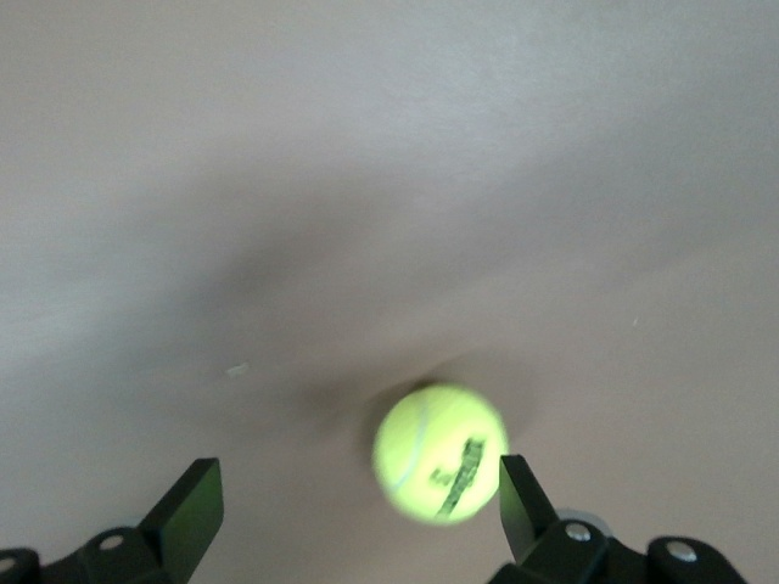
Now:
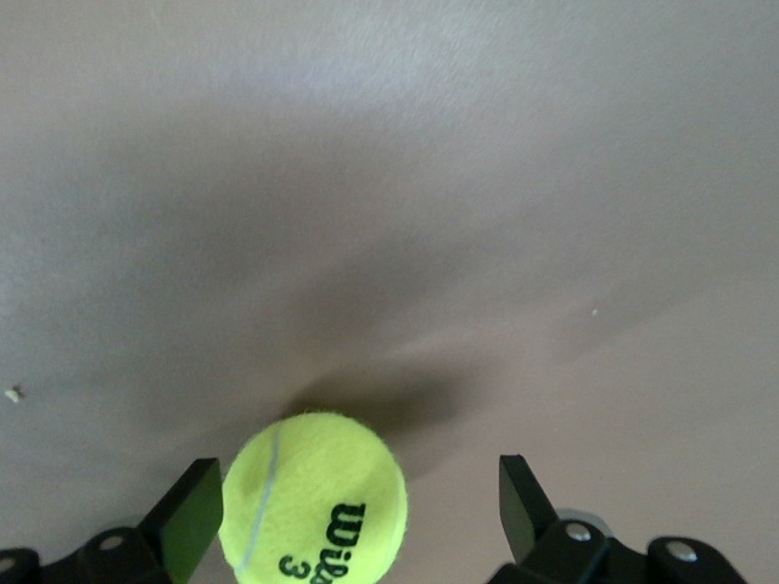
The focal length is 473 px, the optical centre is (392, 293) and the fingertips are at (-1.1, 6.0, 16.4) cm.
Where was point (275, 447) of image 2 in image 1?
[419, 405]
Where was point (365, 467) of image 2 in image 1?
[480, 419]
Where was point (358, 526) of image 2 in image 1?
[480, 454]
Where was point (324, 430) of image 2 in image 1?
[450, 395]
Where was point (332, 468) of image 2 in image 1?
[460, 417]
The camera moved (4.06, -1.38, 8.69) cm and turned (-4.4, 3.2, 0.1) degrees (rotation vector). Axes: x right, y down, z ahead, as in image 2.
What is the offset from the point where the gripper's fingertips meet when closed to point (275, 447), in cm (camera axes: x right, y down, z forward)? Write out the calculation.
Match in image 1: (419, 405)
Lens distortion: small
With the camera's turn undone = (419, 405) rotated by (4.4, -3.2, -0.1) degrees = (392, 367)
Parallax in x = 392 - 275 = 117 px
Pixels from centre = 392 - 392 = 0 px
Depth = (focal length · move right - pixels from centre · move ahead) / parallax = (473 · 4.06 - 0 · 8.69) / 117 = (1920.38 - 0) / 117 = 1920.38 / 117 = 16.4 cm
Right of the camera = (x - centre x) · depth / focal length = (275 - 392) · 16.4 / 473 = -4.1 cm
Down from the camera = (y - centre y) · depth / focal length = (447 - 293) · 16.4 / 473 = 5.3 cm
From the fingertips = (right, down, depth) - fingertips = (-4.1, 5.3, 16.4) - (-1.1, 6.0, 16.4) = (-3.0, -0.7, 0.0) cm
Between the fingers? maybe
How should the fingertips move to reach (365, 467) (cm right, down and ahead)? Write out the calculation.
Match in image 1: (480, 419)
Lens distortion: small
With the camera's turn undone = (480, 419) rotated by (4.4, -3.2, -0.1) degrees = (452, 380)
Parallax in x = 452 - 365 = 87 px
Pixels from centre = 452 - 392 = 60 px
Depth = (focal length · move right - pixels from centre · move ahead) / parallax = (473 · 4.06 - 60 · 8.69) / 87 = (1920.38 - 521.4) / 87 = 1398.98 / 87 = 16.1 cm
Right of the camera = (x - centre x) · depth / focal length = (365 - 392) · 16.1 / 473 = -0.9 cm
Down from the camera = (y - centre y) · depth / focal length = (467 - 293) · 16.1 / 473 = 5.9 cm
From the fingertips = (right, down, depth) - fingertips = (-0.9, 5.9, 16.1) - (-1.1, 6.0, 16.4) = (0.2, -0.1, -0.3) cm
Between the fingers? yes
